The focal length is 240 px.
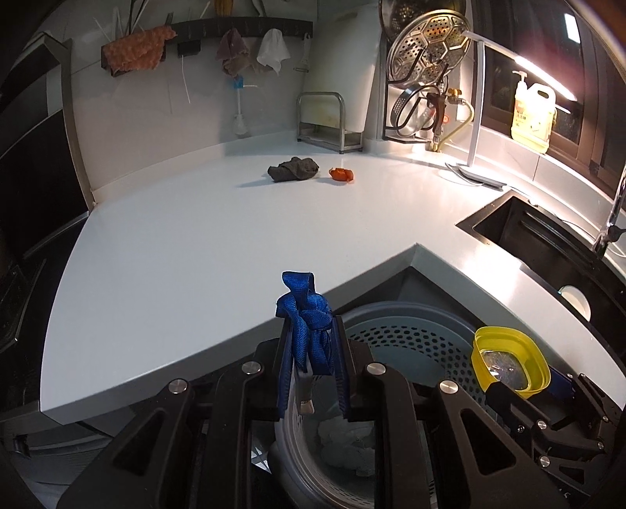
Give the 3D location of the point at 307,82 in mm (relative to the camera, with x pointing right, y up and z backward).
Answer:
(-18, 547, -583)

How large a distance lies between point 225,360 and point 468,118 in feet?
2.777

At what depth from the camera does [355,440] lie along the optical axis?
1.120ft

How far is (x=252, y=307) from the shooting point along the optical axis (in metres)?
0.201

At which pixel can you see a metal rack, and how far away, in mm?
(342, 123), 525 mm

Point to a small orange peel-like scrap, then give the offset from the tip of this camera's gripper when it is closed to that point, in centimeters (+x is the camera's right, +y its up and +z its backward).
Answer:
[341,174], offset (5.2, 19.3, -28.3)

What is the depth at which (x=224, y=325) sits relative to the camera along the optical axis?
0.186m

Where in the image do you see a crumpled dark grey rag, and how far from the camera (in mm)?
(292, 169), 406 mm

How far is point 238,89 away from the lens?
0.519m

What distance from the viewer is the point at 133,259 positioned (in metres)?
0.253

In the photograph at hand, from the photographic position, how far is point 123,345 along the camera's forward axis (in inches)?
6.22

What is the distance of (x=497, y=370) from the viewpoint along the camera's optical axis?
0.132 metres

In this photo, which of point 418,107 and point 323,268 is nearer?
point 323,268

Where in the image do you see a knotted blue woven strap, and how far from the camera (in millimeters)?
(305, 313), 112 millimeters

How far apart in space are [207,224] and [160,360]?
0.677ft

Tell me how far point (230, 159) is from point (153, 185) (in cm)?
21.5

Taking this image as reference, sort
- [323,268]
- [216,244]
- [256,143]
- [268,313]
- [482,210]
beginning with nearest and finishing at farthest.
[268,313] < [323,268] < [216,244] < [482,210] < [256,143]

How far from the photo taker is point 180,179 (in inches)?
18.80

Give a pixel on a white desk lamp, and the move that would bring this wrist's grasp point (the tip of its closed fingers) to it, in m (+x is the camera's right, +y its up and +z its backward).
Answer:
(477,121), offset (0.419, 0.394, -0.294)

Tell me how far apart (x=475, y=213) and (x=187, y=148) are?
705mm

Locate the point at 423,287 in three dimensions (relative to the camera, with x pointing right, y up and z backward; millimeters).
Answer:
(156, -36, -314)

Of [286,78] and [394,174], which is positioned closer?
[394,174]
